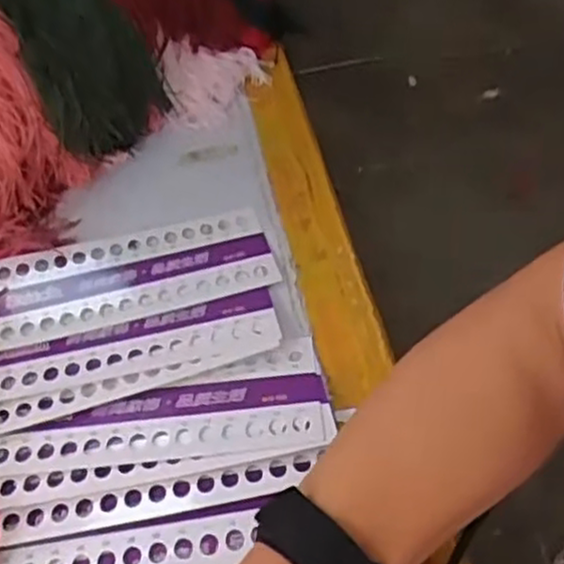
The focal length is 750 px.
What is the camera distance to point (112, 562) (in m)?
0.379

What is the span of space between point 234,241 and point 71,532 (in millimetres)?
239

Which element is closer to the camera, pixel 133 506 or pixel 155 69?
pixel 133 506

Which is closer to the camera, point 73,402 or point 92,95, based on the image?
point 73,402

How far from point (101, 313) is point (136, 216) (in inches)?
3.74

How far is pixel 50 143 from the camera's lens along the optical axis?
0.582 m

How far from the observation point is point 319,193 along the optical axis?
22.58 inches

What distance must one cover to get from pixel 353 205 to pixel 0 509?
1.305 m

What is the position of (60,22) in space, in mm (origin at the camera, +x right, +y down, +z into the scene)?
(-172, -201, 590)

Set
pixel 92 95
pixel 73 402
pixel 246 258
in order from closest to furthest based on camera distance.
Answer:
1. pixel 73 402
2. pixel 246 258
3. pixel 92 95

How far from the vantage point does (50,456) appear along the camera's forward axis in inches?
16.66

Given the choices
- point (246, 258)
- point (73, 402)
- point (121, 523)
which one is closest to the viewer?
point (121, 523)

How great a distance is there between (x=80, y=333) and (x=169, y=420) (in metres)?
0.101

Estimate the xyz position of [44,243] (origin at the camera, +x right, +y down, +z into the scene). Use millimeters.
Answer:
(-174, -27, 545)

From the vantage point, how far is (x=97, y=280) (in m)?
0.527

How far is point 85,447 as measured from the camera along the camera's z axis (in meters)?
0.425

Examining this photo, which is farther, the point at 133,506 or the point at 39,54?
the point at 39,54

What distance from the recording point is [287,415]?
1.400 ft

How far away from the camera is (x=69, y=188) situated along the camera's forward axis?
60.9 centimetres

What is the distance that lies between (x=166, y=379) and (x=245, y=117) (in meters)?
0.290

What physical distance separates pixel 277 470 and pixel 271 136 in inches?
12.32

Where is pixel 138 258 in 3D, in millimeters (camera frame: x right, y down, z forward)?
(-104, -16, 540)

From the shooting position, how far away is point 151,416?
1.434ft
